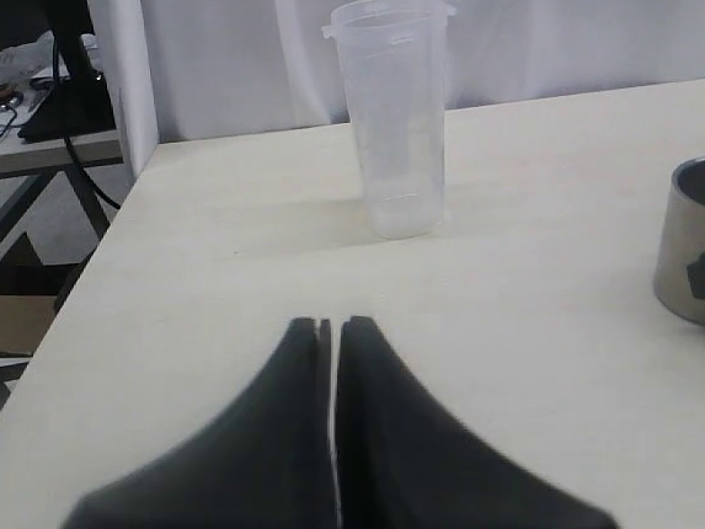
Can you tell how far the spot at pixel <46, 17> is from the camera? Somewhere near 0.729 m.
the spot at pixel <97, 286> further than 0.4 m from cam yes
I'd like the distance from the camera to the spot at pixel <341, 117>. About 0.672 m from the camera.
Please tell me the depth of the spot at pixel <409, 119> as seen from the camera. Estimated at 0.419 m.
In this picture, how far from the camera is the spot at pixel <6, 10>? The depth is 0.971 m.
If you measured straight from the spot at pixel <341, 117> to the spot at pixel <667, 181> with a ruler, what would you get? They're about 0.333 m apart.
